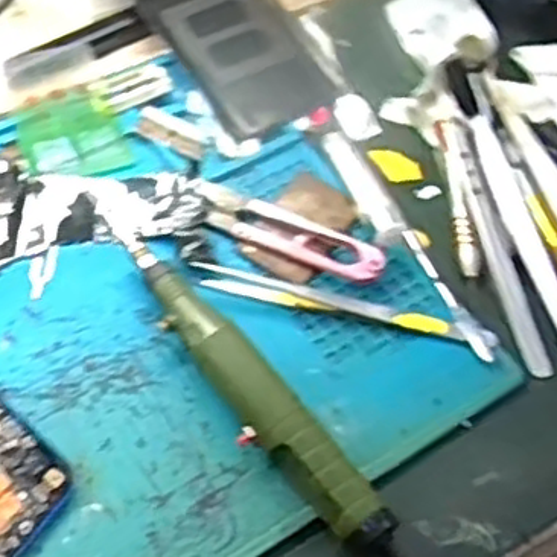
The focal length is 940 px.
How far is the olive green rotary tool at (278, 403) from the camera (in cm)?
38.7
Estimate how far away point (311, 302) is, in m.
0.423
